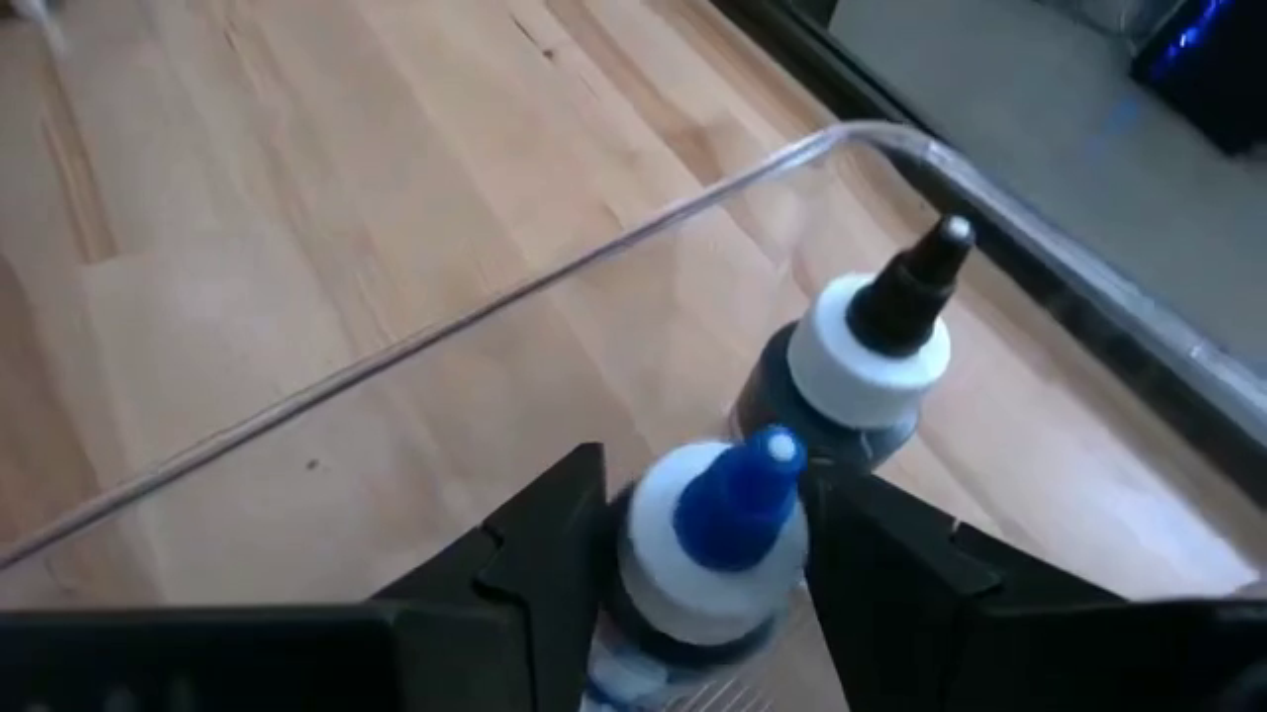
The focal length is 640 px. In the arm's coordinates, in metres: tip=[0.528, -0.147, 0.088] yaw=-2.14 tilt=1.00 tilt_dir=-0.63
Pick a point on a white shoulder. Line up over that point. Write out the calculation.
White shoulder: pixel (674, 580)
Spot straight below the gripper: (705, 467)
Gap right in the picture ~ -0.008 m
Gap up in the picture ~ -0.023 m
Picture right, in the arm's axes = (cos(yaw), sin(yaw)) = (cos(-2.14), sin(-2.14)) = (-0.539, -0.842)
Picture up, in the arm's axes = (-sin(yaw), cos(yaw)) = (0.842, -0.539)
Move = gap right * picture right + gap up * picture up = -0.008 * (-0.539, -0.842) + (-0.023) * (0.842, -0.539) = (-0.015, 0.019) m
New position = tip + move = (0.528, -0.147) + (-0.015, 0.019) = (0.513, -0.128) m
Distance to move = sqrt((-0.015)**2 + 0.019**2) = 0.024 m
Lined up to begin with (within 0.02 m)? 0.024 >= 0.02, so no
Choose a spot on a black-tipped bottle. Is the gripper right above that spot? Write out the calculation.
Black-tipped bottle: pixel (874, 356)
Spot straight below the gripper: (705, 467)
Gap right in the picture ~ 0.029 m
Gap up in the picture ~ 0.016 m
Picture right, in the arm's axes = (cos(yaw), sin(yaw)) = (cos(-2.14), sin(-2.14)) = (-0.539, -0.842)
Picture up, in the arm's axes = (-sin(yaw), cos(yaw)) = (0.842, -0.539)
Move = gap right * picture right + gap up * picture up = 0.029 * (-0.539, -0.842) + 0.016 * (0.842, -0.539) = (-0.002, -0.033) m
New position = tip + move = (0.528, -0.147) + (-0.002, -0.033) = (0.526, -0.180) m
Distance to move = sqrt((-0.002)**2 + (-0.033)**2) = 0.033 m
Lined up (within 0.02 m)? 0.033 >= 0.02, so no
